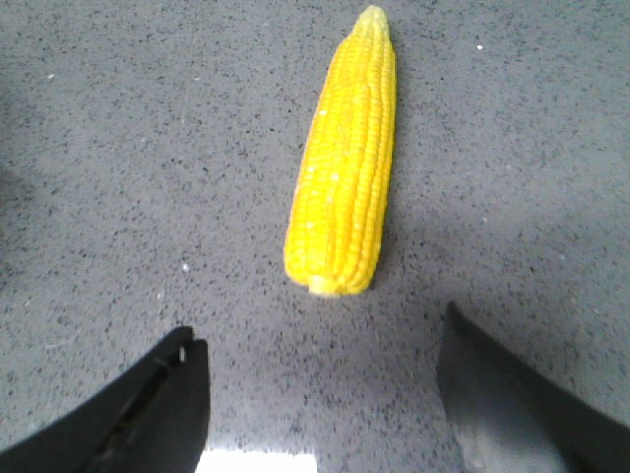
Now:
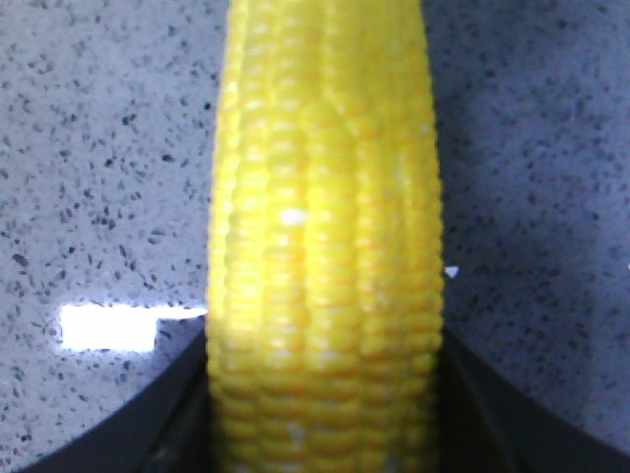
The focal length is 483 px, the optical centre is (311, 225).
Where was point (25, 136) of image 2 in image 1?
[210, 125]
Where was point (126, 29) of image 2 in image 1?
[256, 86]
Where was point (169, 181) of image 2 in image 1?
[270, 142]
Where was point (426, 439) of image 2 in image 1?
on the gripper
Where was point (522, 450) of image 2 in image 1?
on the gripper
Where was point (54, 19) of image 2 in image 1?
[227, 83]
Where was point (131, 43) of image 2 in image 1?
[258, 91]
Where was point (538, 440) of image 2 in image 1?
on the gripper
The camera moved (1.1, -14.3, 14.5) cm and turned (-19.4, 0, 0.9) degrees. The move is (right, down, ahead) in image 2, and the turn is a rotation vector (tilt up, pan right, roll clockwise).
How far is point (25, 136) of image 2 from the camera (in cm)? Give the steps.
Match in image 1: (210, 125)
Lens distortion: small
Without the rotation = (210, 125) rotated by (19.4, 0, -0.9) degrees = (192, -64)
Shift in y = -64 - 136 = -200 px
Pixels from centre = -64 - 225 = -289 px
Depth = (focal length * move down - pixels from centre * move ahead) / shift = (483 * (-14.3) - (-289) * 14.5) / (-200) = (-6906.9 - (-4190.5)) / (-200) = -2716.4 / (-200) = 13.6 cm
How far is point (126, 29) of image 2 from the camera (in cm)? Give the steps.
Match in image 1: (256, 86)
Lens distortion: small
Without the rotation = (256, 86) rotated by (19.4, 0, -0.9) degrees = (242, -118)
Shift in y = -118 - 29 = -147 px
Pixels from centre = -118 - 225 = -343 px
Depth = (focal length * move down - pixels from centre * move ahead) / shift = (483 * (-14.3) - (-343) * 14.5) / (-147) = (-6906.9 - (-4973.5)) / (-147) = -1933.4 / (-147) = 13.2 cm
